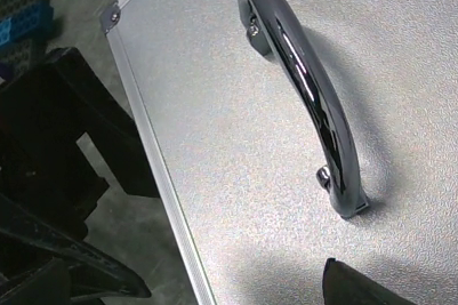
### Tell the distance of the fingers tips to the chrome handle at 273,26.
Around 3.3 in, I'd say.

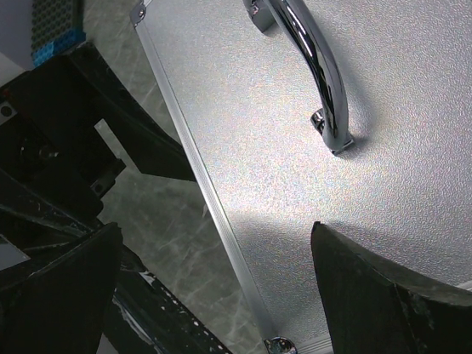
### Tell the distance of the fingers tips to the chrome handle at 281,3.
Around 3.8 in, I'd say.

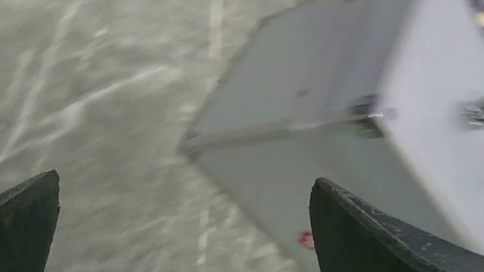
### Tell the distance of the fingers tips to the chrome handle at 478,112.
Around 8.8 in, I'd say.

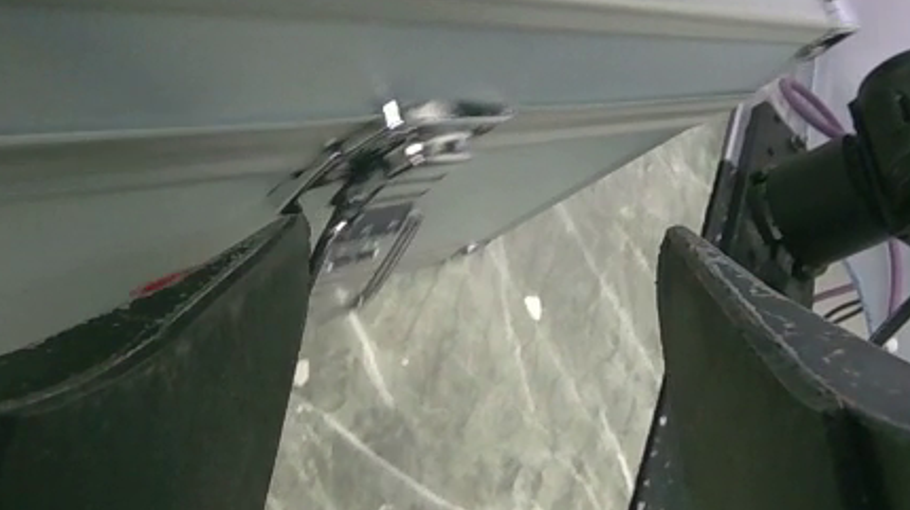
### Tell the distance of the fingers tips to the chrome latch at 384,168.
Around 0.9 in, I'd say.

